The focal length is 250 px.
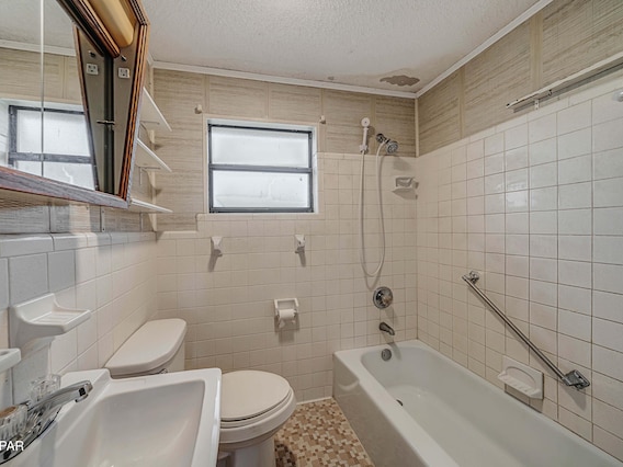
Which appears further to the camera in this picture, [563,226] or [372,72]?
[372,72]

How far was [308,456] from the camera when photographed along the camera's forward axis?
1460mm

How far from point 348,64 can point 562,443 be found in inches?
93.6

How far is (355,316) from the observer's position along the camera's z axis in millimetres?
2042

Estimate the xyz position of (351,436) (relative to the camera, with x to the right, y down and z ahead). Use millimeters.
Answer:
(244, 1280, 1612)

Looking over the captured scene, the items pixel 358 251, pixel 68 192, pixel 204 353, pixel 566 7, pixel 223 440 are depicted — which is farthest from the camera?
pixel 358 251

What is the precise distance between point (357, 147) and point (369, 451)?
202 cm

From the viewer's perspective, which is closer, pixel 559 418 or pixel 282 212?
pixel 559 418

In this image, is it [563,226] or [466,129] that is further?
[466,129]

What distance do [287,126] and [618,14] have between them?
1676 mm

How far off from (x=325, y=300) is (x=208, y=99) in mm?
1701

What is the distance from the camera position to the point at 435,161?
6.68 ft

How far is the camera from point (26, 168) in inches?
21.4

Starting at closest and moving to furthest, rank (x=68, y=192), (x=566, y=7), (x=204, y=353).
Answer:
(x=68, y=192)
(x=566, y=7)
(x=204, y=353)

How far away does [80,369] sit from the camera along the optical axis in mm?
813

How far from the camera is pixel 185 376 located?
89 cm

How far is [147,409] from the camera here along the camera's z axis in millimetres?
803

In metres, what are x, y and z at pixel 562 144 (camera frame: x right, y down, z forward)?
(1.18, -0.42, 1.27)

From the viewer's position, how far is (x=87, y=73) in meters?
0.82

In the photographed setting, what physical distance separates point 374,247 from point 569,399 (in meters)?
1.27

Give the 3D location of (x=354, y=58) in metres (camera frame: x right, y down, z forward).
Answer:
(0.28, -1.16, 1.70)

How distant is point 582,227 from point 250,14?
1.90 meters

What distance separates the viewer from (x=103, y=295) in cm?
97
